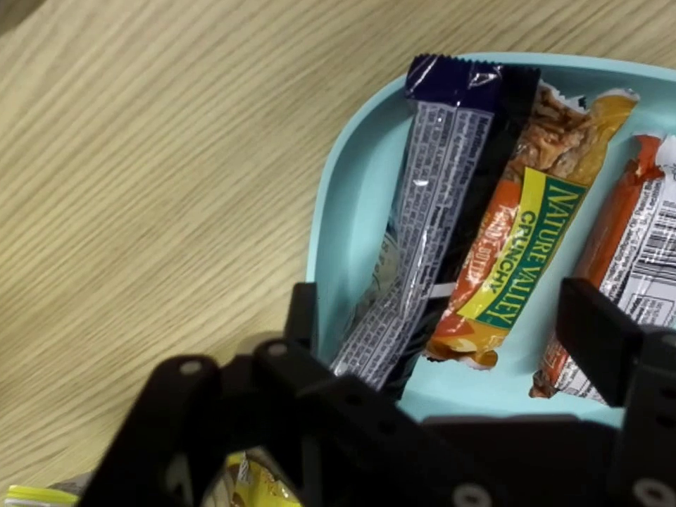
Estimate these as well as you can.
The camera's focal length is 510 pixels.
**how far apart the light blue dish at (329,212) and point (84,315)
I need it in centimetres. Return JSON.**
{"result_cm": 16}

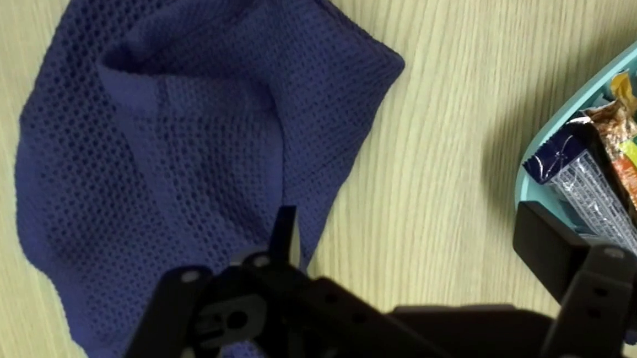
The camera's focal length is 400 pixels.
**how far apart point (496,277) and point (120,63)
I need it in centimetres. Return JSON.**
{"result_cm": 28}

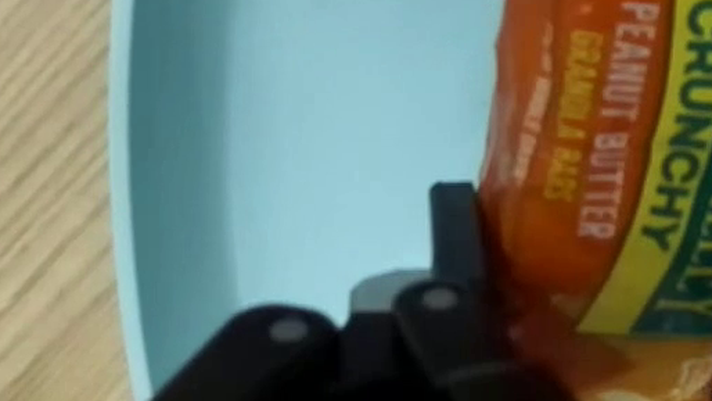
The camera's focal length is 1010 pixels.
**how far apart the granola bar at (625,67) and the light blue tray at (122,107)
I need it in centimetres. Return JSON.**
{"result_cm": 9}

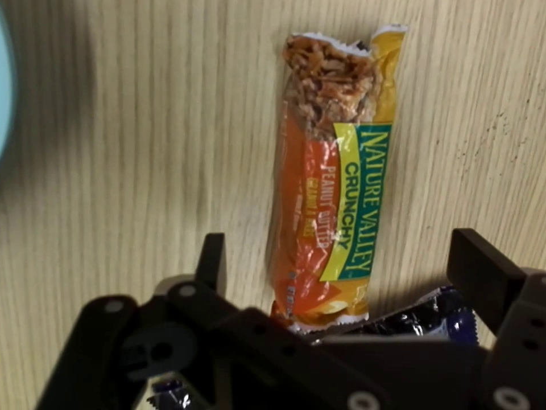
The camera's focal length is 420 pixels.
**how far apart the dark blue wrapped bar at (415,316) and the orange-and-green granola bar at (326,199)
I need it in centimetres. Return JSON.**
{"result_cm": 9}

